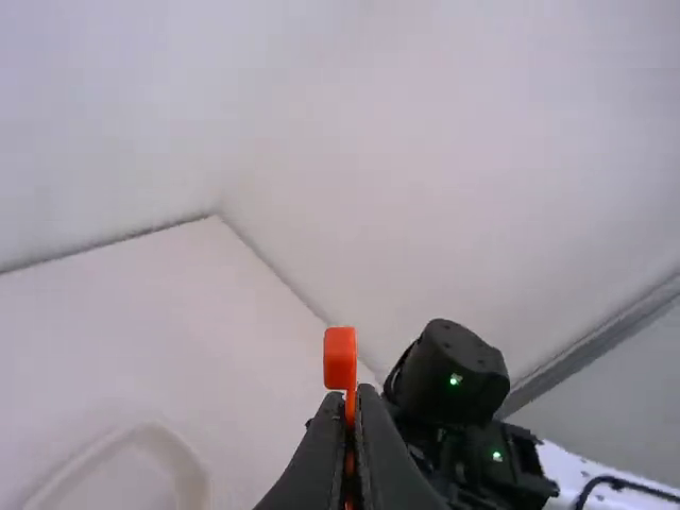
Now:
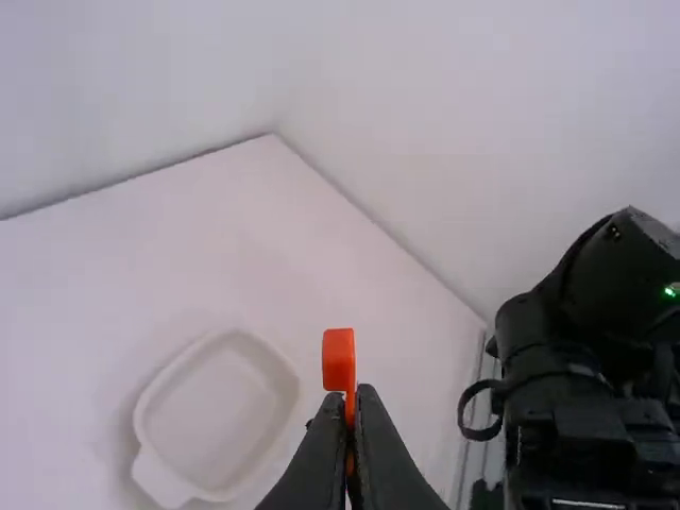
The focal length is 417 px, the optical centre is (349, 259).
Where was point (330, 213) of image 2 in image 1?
[266, 297]
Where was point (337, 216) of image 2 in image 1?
[272, 300]
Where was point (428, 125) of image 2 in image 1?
[364, 224]
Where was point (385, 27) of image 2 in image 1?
[329, 135]
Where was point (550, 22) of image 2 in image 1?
[469, 150]
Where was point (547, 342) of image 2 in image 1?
moved
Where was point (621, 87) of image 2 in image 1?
[526, 209]
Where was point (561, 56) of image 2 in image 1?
[478, 178]
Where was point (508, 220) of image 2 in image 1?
[433, 315]
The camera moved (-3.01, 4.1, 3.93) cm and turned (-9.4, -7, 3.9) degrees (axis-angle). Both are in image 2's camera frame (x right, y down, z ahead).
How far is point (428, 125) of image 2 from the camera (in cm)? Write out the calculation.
Match in image 1: (364, 224)
Lens distortion: small
With the camera's turn undone = (364, 224) rotated by (9.4, 7, -3.9) degrees = (412, 150)
Parallax in y = 150 − 125 = 25 px
Pixels from centre = 150 − 259 = -109 px
Depth = (focal length × move down − pixels from centre × move ahead) / parallax = (417 × 4.1 − (-109) × 3.93) / 25 = (1709.7 − (-428.37)) / 25 = 2138.07 / 25 = 85.5 cm
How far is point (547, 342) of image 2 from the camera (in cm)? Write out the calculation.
Match in image 1: it moved, so can't triangulate
Depth ≈ 24.5 cm
